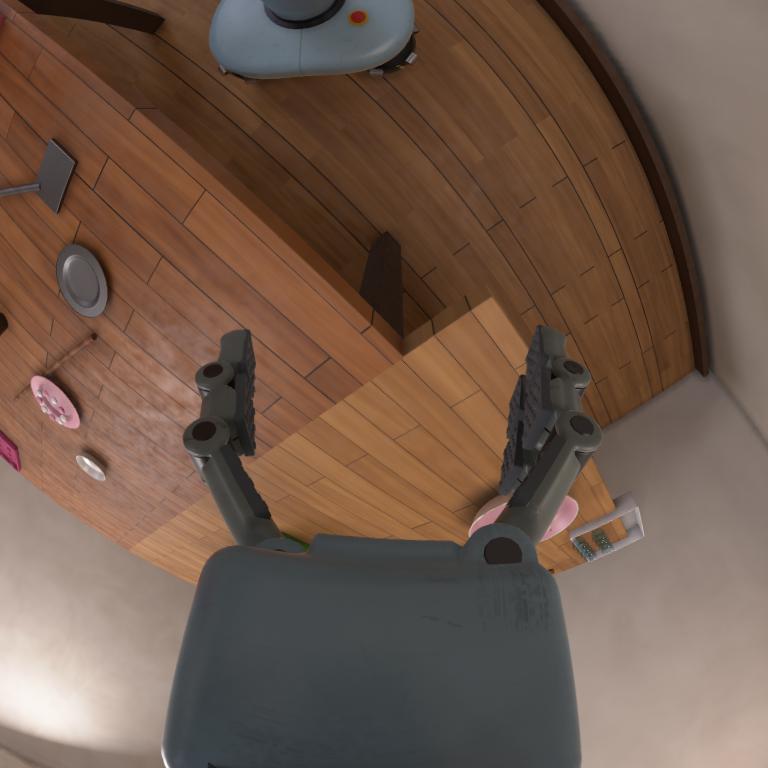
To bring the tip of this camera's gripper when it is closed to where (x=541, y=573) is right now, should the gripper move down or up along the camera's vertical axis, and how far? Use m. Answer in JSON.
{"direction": "down", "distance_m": 0.046}

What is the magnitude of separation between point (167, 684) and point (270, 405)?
288.4 cm

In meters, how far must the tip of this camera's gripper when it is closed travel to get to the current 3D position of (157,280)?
0.45

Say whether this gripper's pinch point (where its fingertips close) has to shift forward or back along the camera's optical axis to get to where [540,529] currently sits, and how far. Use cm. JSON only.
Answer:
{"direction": "back", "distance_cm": 7.9}

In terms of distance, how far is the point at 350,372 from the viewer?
0.51 m

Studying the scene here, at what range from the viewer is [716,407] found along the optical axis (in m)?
1.12

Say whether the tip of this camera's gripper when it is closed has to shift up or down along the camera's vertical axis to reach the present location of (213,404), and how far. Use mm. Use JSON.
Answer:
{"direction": "down", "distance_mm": 19}

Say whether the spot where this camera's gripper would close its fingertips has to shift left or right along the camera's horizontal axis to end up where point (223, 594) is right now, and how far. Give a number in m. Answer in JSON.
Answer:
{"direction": "left", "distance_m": 0.028}

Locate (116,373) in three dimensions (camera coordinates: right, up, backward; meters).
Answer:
(-0.515, 0.020, -0.526)

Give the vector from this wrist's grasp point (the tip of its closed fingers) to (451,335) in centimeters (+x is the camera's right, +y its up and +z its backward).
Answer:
(9.0, 5.4, -31.7)

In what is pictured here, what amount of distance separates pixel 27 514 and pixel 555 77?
148.06 inches

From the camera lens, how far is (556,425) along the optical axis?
8.7 centimetres

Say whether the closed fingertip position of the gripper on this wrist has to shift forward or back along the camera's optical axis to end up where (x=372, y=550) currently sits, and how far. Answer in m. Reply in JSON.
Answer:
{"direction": "back", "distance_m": 0.087}

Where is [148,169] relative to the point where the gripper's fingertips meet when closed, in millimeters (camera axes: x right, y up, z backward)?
(-306, 264, -166)

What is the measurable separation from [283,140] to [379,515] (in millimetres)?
1105

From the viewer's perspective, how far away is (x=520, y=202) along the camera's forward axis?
95.3 centimetres

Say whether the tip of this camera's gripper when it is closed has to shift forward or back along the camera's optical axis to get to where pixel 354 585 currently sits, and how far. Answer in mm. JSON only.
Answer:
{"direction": "back", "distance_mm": 97}

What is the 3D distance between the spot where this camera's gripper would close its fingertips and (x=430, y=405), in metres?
0.41

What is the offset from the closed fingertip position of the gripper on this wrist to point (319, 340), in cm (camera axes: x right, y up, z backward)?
(-9.2, 4.9, -33.0)

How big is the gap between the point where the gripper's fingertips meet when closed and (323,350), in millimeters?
353
